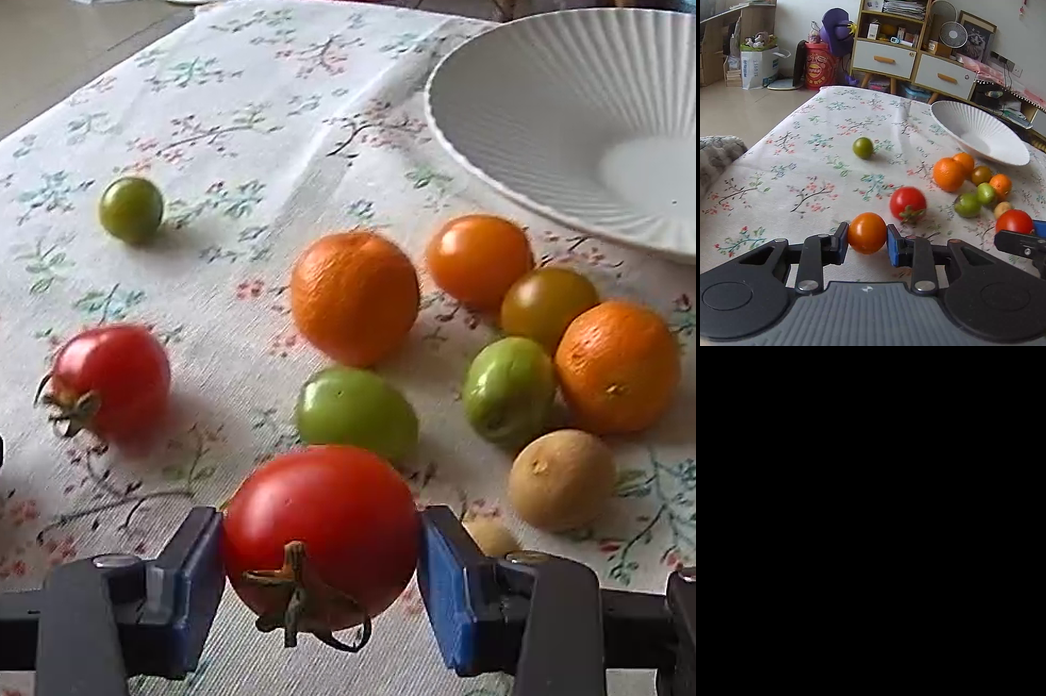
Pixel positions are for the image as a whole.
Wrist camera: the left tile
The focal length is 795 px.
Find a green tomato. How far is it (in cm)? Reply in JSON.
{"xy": [129, 210], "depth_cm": 31.1}
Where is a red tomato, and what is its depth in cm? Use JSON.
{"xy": [320, 536], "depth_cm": 12.3}
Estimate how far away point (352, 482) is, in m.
0.128
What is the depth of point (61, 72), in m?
1.325
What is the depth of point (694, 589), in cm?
8.5
